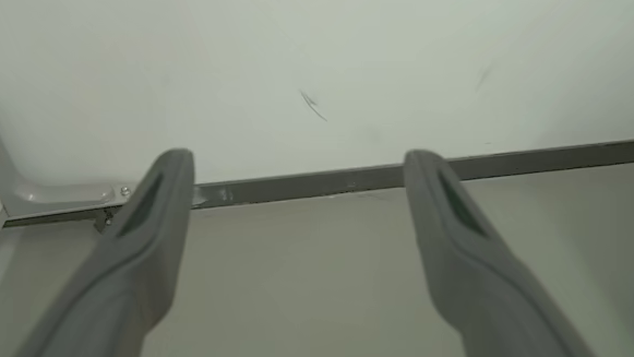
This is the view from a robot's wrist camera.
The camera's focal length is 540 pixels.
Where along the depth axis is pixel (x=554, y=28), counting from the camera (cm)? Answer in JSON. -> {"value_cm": 78.5}
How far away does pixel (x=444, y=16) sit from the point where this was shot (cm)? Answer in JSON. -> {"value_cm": 76.3}
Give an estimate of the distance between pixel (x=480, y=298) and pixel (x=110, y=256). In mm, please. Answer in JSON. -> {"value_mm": 55}
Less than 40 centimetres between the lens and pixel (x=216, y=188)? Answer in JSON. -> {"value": false}
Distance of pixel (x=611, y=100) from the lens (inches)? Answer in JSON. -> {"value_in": 34.2}
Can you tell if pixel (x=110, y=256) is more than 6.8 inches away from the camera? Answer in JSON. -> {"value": false}
